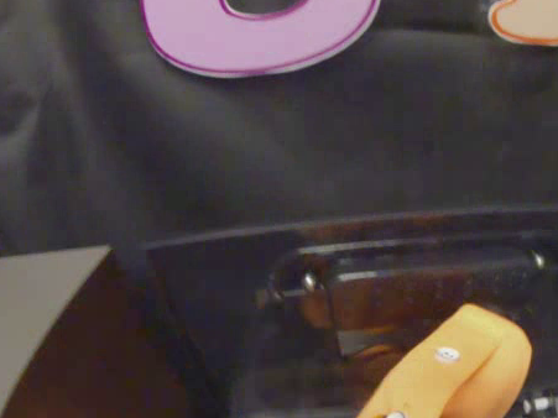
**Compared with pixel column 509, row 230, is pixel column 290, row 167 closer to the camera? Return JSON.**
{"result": false}

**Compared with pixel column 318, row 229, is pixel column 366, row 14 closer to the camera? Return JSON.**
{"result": false}

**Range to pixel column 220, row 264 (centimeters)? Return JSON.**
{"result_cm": 25.3}

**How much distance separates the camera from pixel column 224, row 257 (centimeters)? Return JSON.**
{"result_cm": 25.1}

